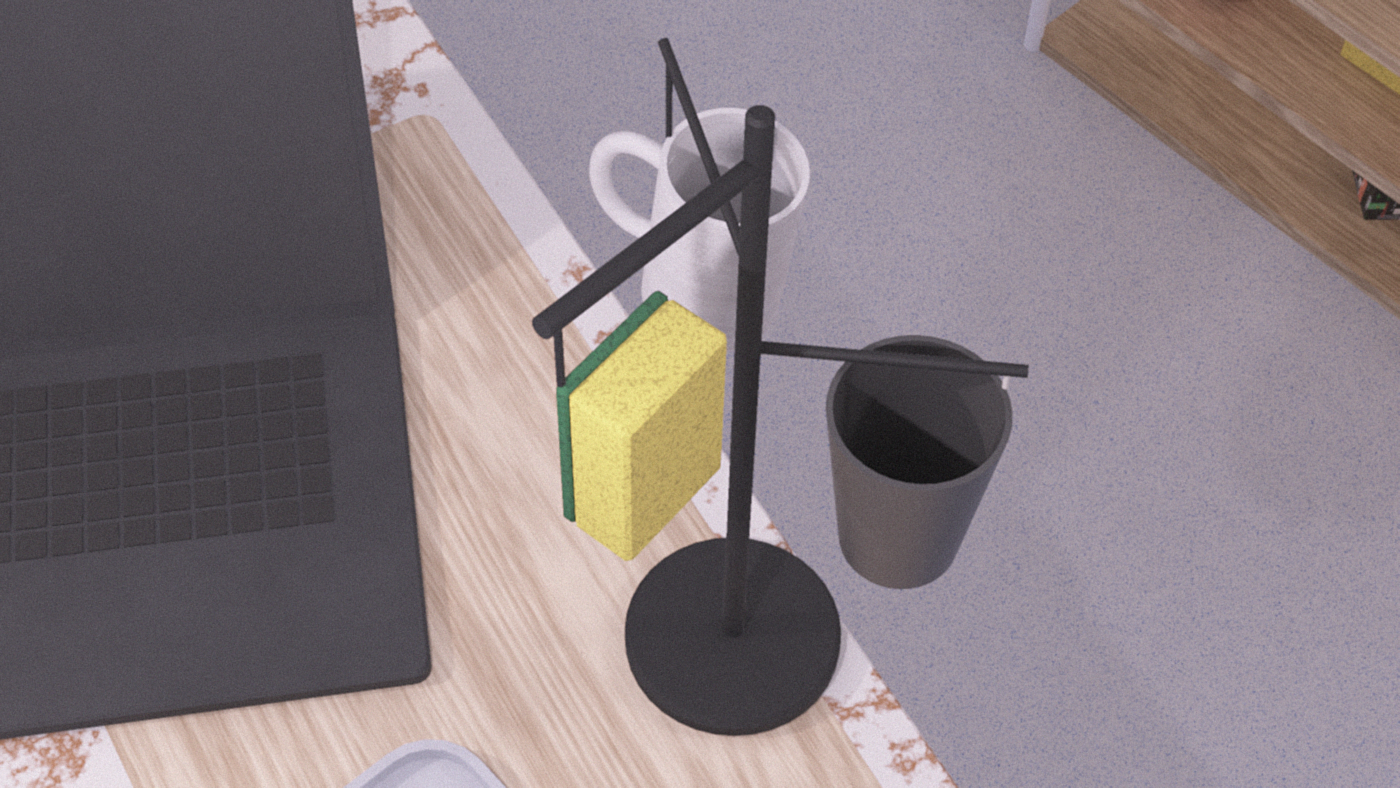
- What distance separates the cup at (x=914, y=448) from the camera? A rough figure will do.
- 105 cm.
- Where along the depth axis is the point at (x=391, y=557), counting from the camera? A rough figure will do.
- 122 cm.
- How long would a straight line from the point at (x=303, y=371) to the cup at (x=914, y=448) be? A rough figure will do.
- 40 cm.
